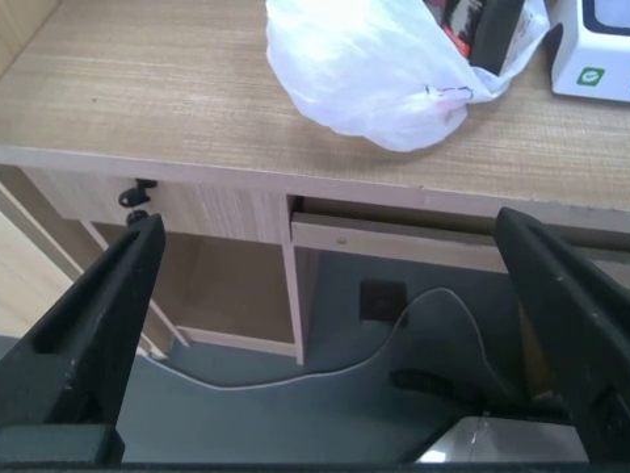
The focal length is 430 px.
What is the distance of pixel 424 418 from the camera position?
0.89 metres

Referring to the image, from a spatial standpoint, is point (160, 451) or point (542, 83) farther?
point (160, 451)

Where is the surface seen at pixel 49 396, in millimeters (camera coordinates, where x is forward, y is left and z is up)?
(67, 44, -26)

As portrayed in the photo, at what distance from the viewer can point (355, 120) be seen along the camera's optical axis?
1.071 ft

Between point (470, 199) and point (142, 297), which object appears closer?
point (142, 297)

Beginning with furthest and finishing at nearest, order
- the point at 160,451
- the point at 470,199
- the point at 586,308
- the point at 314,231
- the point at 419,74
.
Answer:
the point at 160,451
the point at 314,231
the point at 470,199
the point at 419,74
the point at 586,308

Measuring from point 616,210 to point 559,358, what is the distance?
1.004 feet

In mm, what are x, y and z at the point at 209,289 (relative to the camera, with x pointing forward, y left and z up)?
(907, 229, -115)

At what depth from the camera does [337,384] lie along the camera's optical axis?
0.92 meters

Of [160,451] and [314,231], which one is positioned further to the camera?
[160,451]

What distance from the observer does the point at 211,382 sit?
3.012ft

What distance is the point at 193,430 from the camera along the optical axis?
2.841ft

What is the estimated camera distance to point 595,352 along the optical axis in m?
0.09

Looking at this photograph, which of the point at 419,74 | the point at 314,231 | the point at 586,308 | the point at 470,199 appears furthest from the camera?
the point at 314,231

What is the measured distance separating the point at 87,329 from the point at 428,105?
0.999 feet

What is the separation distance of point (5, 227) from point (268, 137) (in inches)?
13.80

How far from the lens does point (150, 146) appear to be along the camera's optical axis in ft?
1.22

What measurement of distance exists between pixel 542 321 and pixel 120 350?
0.328 feet

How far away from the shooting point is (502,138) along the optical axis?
0.37m

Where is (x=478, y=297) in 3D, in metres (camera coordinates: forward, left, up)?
(1.033, -0.383, -0.144)

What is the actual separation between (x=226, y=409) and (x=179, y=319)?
0.22m

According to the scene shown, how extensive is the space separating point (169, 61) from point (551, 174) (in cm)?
37.0

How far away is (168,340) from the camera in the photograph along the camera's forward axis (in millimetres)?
934
